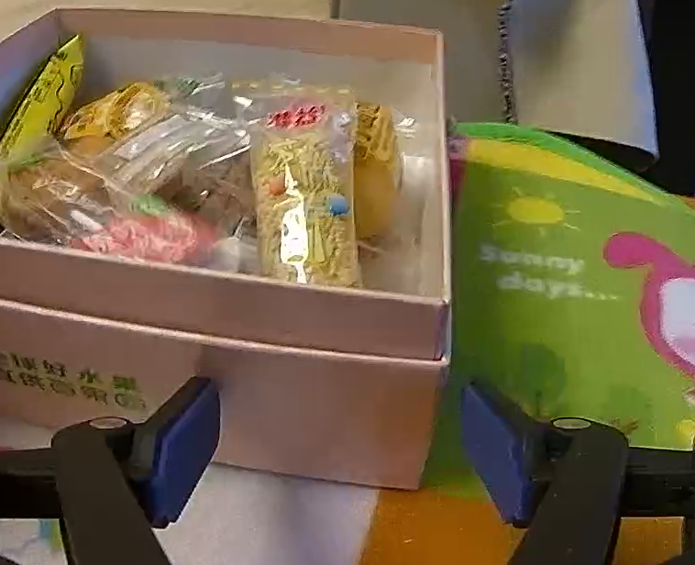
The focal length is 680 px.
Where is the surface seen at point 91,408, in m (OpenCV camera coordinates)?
(-0.065, 0.033, 0.164)

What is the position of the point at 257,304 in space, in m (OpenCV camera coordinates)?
(-0.019, 0.005, 0.141)

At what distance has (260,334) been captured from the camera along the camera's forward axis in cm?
14.4

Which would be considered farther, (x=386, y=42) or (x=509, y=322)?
(x=386, y=42)

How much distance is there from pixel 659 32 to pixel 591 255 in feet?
2.576

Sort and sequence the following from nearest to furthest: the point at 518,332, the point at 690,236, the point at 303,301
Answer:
1. the point at 303,301
2. the point at 518,332
3. the point at 690,236

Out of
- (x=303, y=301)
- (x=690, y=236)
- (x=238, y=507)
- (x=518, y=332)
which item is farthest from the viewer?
(x=690, y=236)

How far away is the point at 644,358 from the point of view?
0.219m

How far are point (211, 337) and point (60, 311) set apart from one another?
0.037m

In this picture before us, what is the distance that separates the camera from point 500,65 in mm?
569

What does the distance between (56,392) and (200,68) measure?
0.686 ft

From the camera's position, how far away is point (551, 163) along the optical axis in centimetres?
33.6

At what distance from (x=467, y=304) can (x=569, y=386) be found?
0.049 metres

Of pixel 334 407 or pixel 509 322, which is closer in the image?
pixel 334 407

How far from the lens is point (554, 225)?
28.4cm

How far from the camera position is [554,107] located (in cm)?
56.2

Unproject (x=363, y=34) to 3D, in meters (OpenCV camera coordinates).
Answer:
(0.008, -0.114, 0.301)

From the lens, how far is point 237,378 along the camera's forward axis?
150mm

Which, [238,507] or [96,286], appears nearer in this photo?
[96,286]

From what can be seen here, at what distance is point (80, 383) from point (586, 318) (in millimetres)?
169

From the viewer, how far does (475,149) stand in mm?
339

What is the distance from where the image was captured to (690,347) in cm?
22.4

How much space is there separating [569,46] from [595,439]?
1.692ft
